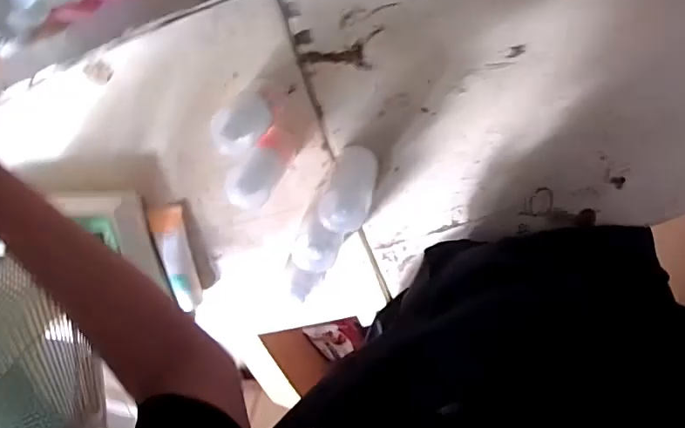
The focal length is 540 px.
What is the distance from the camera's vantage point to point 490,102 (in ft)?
1.674

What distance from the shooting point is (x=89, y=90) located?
568 mm

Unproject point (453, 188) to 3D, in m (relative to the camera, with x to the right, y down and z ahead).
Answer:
(0.116, -0.027, 0.558)

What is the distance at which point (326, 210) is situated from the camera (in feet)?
1.550

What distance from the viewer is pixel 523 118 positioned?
20.13 inches

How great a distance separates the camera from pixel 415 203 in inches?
22.47

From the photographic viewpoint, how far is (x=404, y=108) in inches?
20.79

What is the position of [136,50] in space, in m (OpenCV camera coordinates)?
(-0.232, -0.165, 0.538)

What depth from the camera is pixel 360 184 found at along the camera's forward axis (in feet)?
1.635

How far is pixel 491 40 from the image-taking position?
1.587 ft

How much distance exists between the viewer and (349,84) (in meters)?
0.525
